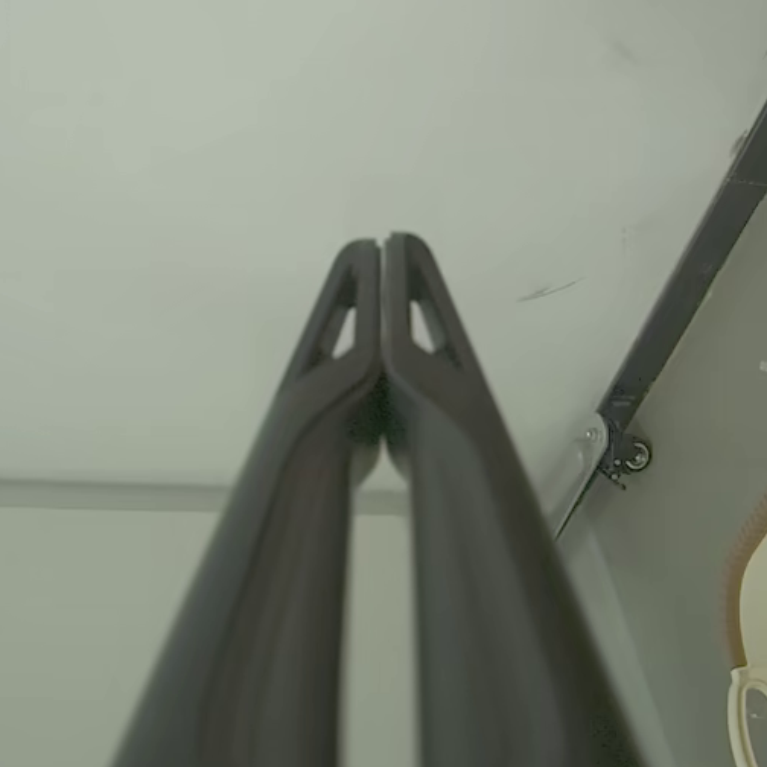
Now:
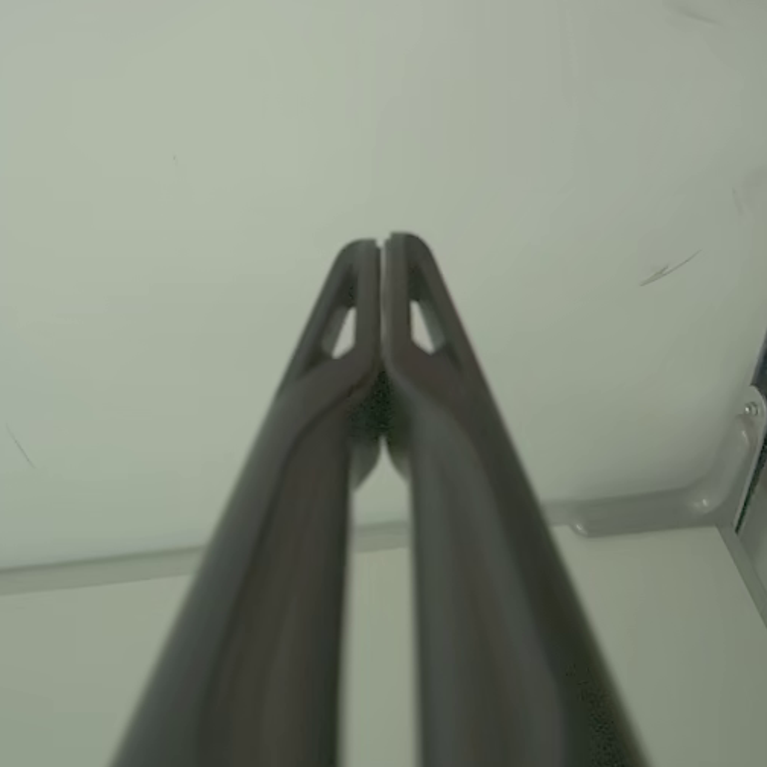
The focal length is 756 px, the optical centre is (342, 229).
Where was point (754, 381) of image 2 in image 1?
[599, 409]
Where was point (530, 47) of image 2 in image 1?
[473, 50]
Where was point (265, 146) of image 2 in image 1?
[191, 86]
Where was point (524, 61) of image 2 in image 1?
[465, 62]
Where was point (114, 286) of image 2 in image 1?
out of view
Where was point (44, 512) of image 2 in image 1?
out of view
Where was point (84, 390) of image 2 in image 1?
out of view
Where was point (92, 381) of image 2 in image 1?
out of view
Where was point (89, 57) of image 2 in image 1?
out of view
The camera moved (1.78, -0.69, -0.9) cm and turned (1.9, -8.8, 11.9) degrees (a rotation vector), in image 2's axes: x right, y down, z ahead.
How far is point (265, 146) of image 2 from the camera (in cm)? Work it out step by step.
Match in image 1: (191, 86)
Lens distortion: small
With the camera's turn undone = (191, 86) rotated by (-1.9, 8.8, -11.9) degrees = (286, 136)
Parallax in x = 286 - 265 = 21 px
Pixels from centre = 286 - 342 = -56 px
Depth = (focal length * move right - pixels from centre * move ahead) / parallax = (756 * 1.78 - (-56) * (-0.9)) / 21 = (1345.68 - 50.4) / 21 = 1295.28 / 21 = 61.7 cm
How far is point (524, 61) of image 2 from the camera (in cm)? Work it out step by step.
Match in image 1: (465, 62)
Lens distortion: small
With the camera's turn undone = (465, 62) rotated by (-1.9, 8.8, -11.9) degrees = (550, 48)
Parallax in x = 550 - 524 = 26 px
Pixels from centre = 550 - 342 = 208 px
Depth = (focal length * move right - pixels from centre * move ahead) / parallax = (756 * 1.78 - 208 * (-0.9)) / 26 = (1345.68 - (-187.2)) / 26 = 1532.88 / 26 = 59.0 cm
